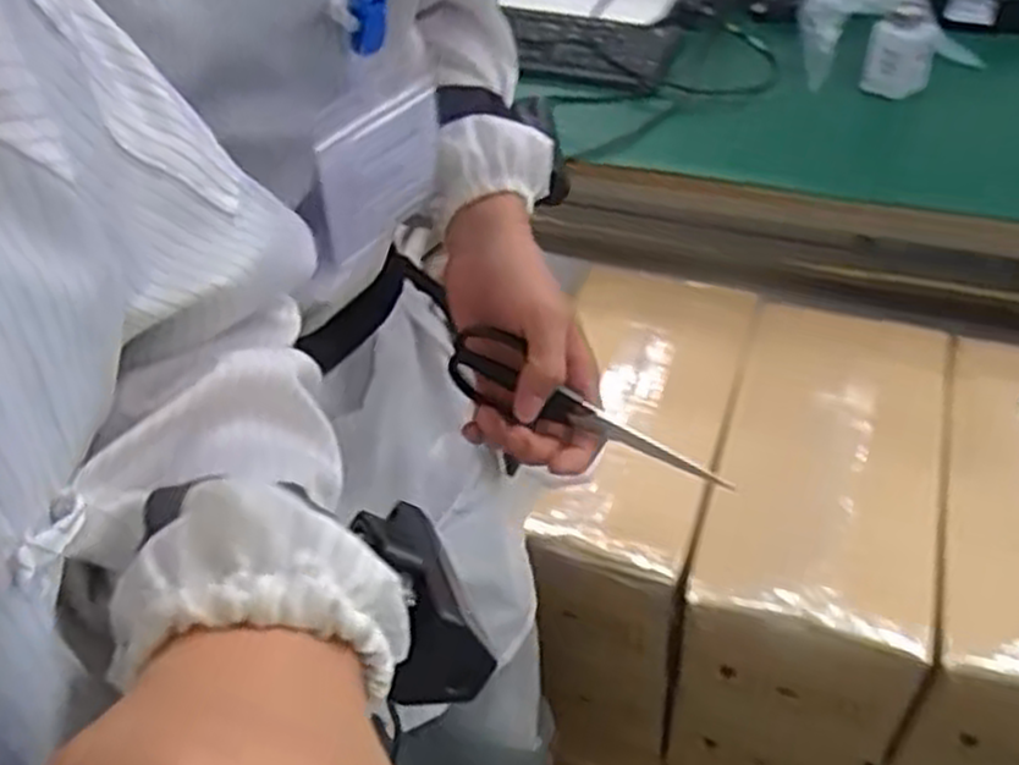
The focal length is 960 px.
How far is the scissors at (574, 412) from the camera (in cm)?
52.9
